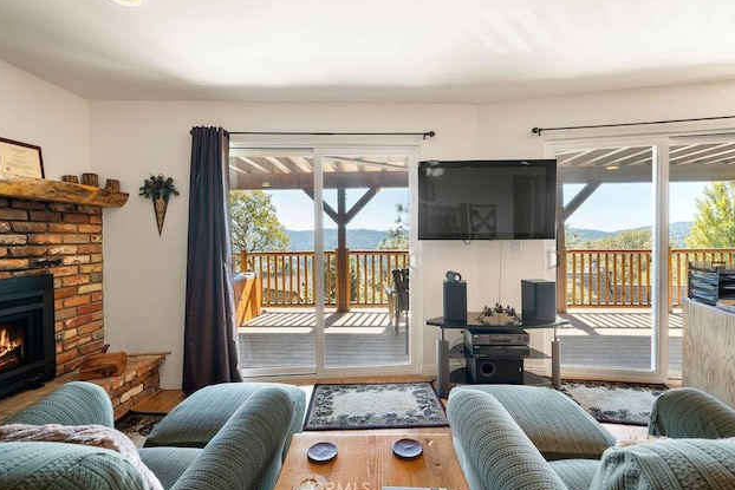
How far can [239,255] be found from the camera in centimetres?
315

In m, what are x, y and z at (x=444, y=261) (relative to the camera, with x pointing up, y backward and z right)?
(-0.14, -3.10, 0.67)

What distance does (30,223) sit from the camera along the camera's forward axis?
92.1 inches

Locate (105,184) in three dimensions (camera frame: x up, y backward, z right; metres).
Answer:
(0.48, -2.85, -2.08)

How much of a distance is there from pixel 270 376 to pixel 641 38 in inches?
137

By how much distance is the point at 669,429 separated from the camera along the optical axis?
132cm

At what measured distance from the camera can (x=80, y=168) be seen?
2.83m

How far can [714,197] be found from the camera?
293 centimetres

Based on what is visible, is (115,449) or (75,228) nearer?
(115,449)

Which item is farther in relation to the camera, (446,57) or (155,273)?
(155,273)

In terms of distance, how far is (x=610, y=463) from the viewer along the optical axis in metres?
0.72

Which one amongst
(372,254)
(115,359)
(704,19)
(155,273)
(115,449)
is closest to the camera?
(115,449)

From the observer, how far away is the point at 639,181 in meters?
2.99

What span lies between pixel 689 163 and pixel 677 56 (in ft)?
3.39

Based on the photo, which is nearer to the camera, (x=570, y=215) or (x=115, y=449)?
(x=115, y=449)

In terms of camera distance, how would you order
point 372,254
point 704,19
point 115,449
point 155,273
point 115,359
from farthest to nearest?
point 372,254, point 155,273, point 115,359, point 704,19, point 115,449

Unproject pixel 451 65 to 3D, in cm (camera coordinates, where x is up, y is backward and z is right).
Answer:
(118, -238, 56)

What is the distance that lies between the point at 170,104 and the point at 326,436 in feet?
9.23

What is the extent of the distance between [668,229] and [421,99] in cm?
223

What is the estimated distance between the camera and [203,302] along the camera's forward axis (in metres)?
2.77

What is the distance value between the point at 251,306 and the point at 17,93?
7.31ft

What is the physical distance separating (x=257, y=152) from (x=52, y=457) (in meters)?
2.75

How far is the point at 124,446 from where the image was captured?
84 centimetres
